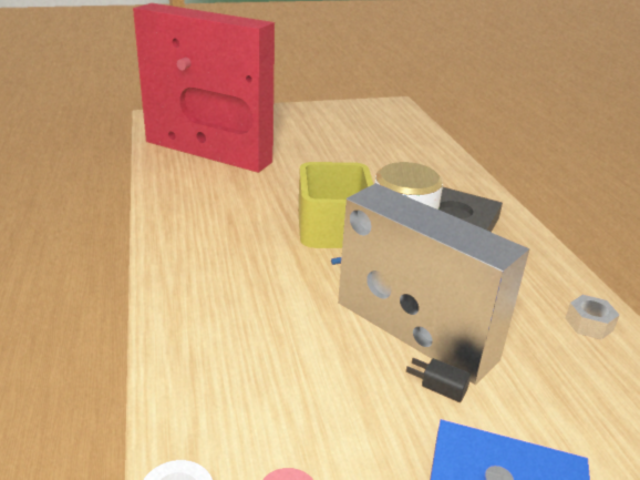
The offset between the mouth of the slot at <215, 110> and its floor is 0.5 inches.
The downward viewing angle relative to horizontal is 33°.
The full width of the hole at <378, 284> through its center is 1.1 inches.
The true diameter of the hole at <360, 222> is 1.0 inches.
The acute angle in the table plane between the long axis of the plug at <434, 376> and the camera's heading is 62°.
